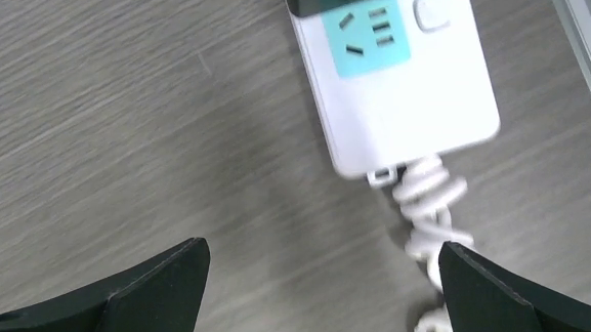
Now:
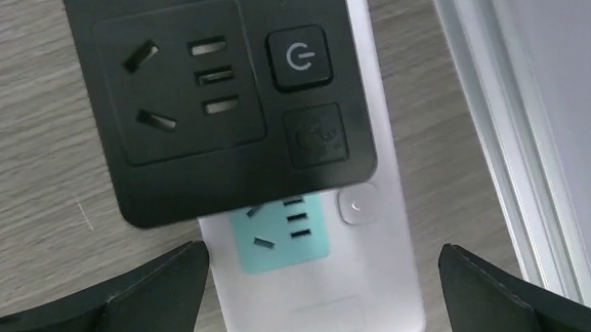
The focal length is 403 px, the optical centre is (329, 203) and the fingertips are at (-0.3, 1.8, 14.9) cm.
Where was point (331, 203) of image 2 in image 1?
[409, 10]
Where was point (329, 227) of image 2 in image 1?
[408, 34]
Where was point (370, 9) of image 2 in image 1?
out of view
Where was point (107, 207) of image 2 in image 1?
[221, 55]
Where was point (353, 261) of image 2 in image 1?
[430, 68]
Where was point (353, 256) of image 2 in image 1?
[430, 63]
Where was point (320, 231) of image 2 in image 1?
[401, 38]
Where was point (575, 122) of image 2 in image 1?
out of view
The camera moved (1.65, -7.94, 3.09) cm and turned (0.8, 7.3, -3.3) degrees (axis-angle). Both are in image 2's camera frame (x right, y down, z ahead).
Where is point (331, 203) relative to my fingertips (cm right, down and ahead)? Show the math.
Match in image 1: (409, 10)
Lens distortion: small
With the camera's turn undone = (409, 10) rotated by (-0.8, -7.3, 3.3) degrees = (367, 24)
Shift in y = 24 - 203 = -179 px
Pixels from centre = 24 - 203 = -179 px
Depth = (focal length · move down - pixels from centre · move ahead) / shift = (403 · (-7.94) - (-179) · 3.09) / (-179) = (-3199.82 - (-553.11)) / (-179) = -2646.71 / (-179) = 14.8 cm
Right of the camera = (x - centre x) · depth / focal length = (331 - 329) · 14.8 / 403 = 0.1 cm
Down from the camera = (y - centre y) · depth / focal length = (203 - 203) · 14.8 / 403 = 0.0 cm
Offset = (right, down, depth) - fingertips = (0.1, 0.0, 14.8) - (-0.3, 1.8, 14.9) = (0.4, -1.8, -0.1) cm
Would closing now pinch that exact spot? maybe
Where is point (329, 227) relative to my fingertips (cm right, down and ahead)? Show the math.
Match in image 1: (408, 34)
Lens distortion: small
With the camera's turn undone = (408, 34) rotated by (-0.8, -7.3, 3.3) degrees = (365, 47)
Shift in y = 47 - 227 = -180 px
Pixels from centre = 47 - 203 = -156 px
Depth = (focal length · move down - pixels from centre · move ahead) / shift = (403 · (-7.94) - (-156) · 3.09) / (-180) = (-3199.82 - (-482.04)) / (-180) = -2717.78 / (-180) = 15.1 cm
Right of the camera = (x - centre x) · depth / focal length = (329 - 329) · 15.1 / 403 = 0.0 cm
Down from the camera = (y - centre y) · depth / focal length = (227 - 203) · 15.1 / 403 = 0.9 cm
Offset = (right, down, depth) - fingertips = (0.0, 0.9, 15.1) - (-0.3, 1.8, 14.9) = (0.3, -0.9, 0.2) cm
Would closing now pinch that exact spot? maybe
